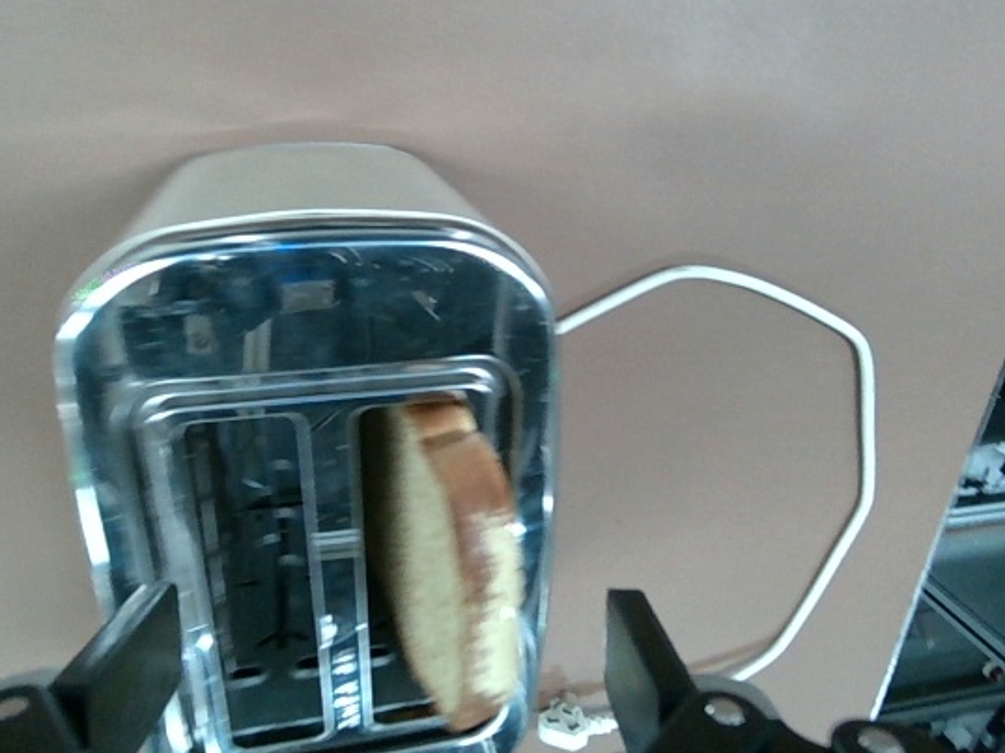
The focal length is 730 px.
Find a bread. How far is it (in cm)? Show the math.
Location: (447, 585)
Endpoints: (428, 401), (463, 730)
Size in pixels = sqrt((463 - 428)**2 + (730 - 401)**2) = 331 px
Physical size ~ 10.2 cm
Distance = focal length * physical size / size in pixels = 730 * 10.2 / 331 = 22.5 cm
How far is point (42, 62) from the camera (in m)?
0.324
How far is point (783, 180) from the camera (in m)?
0.424
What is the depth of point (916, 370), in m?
0.502
